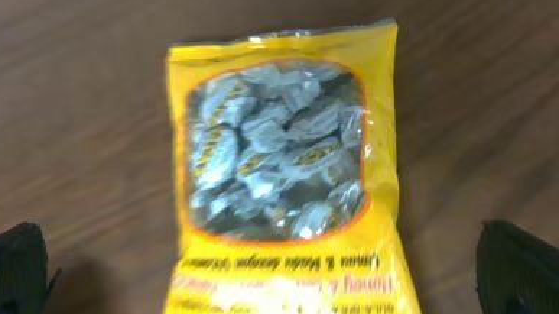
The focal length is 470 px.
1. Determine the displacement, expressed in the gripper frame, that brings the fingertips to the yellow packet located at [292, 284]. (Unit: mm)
right 14; down 71; forward 60
